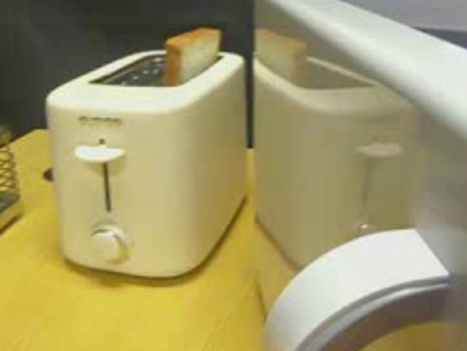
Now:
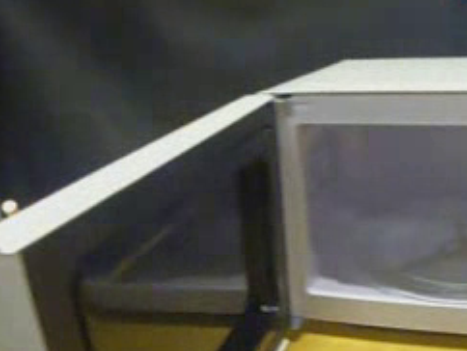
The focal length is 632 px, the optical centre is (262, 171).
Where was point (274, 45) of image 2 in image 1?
out of view
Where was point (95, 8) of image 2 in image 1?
out of view
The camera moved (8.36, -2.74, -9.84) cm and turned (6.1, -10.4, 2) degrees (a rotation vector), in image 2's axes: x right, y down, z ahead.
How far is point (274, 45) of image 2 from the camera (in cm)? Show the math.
Same point in image 1: out of view, so can't triangulate
Depth ~ 92.1 cm
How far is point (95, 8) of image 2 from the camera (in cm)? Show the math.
Same point in image 1: out of view, so can't triangulate
Depth ~ 100.4 cm
